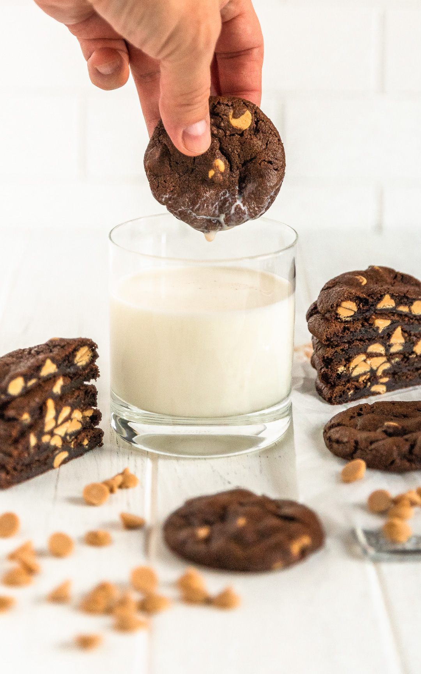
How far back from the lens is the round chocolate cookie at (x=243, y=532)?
43.8 cm

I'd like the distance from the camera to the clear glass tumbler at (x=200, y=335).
49.0 cm

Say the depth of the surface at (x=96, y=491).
47.6 cm

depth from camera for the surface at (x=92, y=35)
58.5 cm

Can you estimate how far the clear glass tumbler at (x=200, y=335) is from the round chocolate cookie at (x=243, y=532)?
9.2 cm

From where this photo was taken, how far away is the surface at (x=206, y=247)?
60.1 cm

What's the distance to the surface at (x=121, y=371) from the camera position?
51.5 cm

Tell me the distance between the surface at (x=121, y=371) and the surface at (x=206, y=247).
11.3 cm

